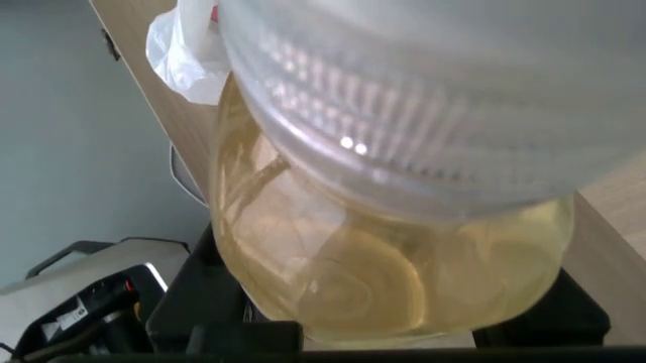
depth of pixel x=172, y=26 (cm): 40.7
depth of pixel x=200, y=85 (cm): 40.8
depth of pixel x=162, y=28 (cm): 39.8
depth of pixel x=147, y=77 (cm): 44.6
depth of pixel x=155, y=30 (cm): 39.5
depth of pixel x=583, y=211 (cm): 42.9
